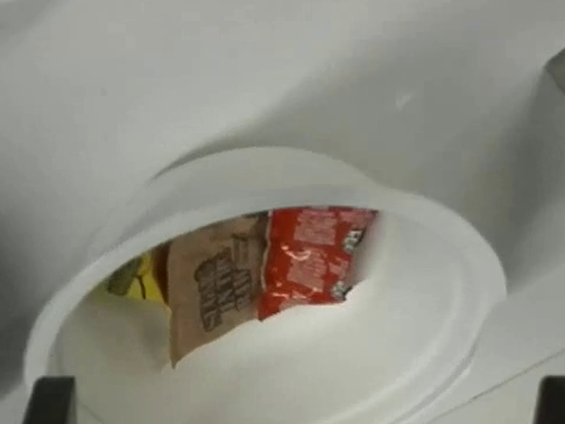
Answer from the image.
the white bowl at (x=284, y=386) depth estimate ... 0.34 metres.
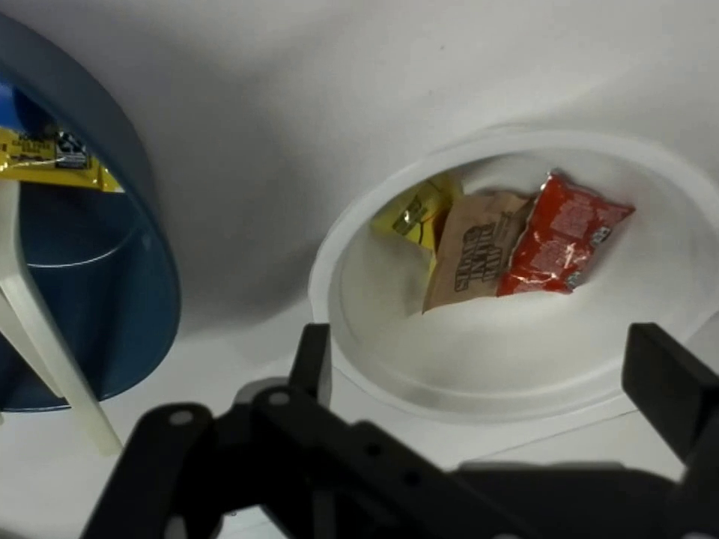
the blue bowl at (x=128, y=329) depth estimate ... 0.23 metres.
